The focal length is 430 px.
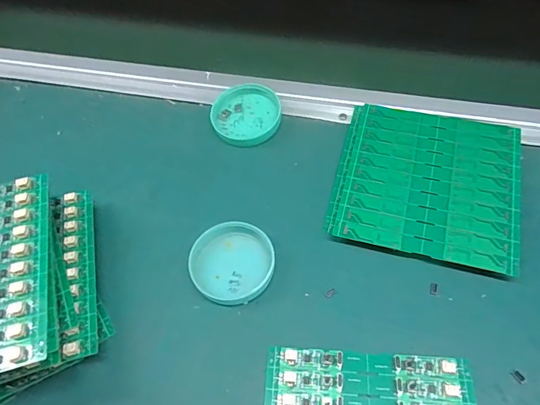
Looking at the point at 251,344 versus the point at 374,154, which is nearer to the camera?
the point at 251,344

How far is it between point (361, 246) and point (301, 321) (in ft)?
0.249

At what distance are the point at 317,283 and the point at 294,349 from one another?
0.171 feet

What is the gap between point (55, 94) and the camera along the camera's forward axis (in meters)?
0.454

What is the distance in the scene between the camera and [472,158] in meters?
0.359

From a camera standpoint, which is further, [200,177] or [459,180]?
[200,177]

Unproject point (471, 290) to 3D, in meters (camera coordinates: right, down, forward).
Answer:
(0.148, 0.065, 0.315)

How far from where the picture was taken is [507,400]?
274 mm

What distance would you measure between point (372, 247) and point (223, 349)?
13.5cm

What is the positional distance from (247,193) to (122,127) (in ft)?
0.526

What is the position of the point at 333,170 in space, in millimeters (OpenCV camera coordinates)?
(56, -28, 381)

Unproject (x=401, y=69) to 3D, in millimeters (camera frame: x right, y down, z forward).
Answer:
(180, -181, 582)

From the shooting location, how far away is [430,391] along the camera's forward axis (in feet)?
0.917

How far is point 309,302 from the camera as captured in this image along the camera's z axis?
316mm

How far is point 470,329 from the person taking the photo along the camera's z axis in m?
0.302

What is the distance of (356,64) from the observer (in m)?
0.618

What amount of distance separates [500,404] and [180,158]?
0.317 m

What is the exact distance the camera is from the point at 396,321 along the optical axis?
0.304m

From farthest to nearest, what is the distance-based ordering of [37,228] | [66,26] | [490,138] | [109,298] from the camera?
[66,26] > [490,138] > [109,298] > [37,228]

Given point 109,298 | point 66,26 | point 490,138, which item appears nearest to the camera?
point 109,298

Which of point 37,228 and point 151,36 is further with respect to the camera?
point 151,36

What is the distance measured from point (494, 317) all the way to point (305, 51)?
0.469 m

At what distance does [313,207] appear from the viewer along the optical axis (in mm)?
363
